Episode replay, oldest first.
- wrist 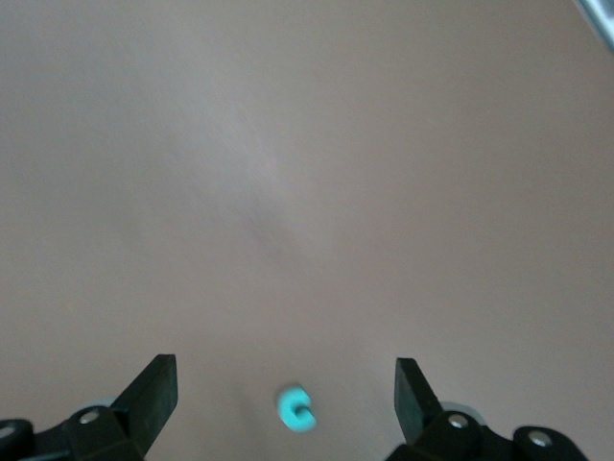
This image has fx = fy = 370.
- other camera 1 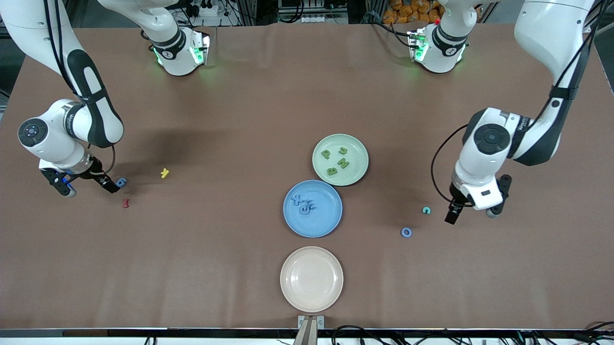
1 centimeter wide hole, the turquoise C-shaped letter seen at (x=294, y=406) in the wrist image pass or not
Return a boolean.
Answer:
False
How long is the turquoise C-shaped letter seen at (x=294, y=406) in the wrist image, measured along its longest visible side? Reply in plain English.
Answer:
At its longest, the turquoise C-shaped letter seen at (x=294, y=406) in the wrist image measures roughly 3.3 centimeters.
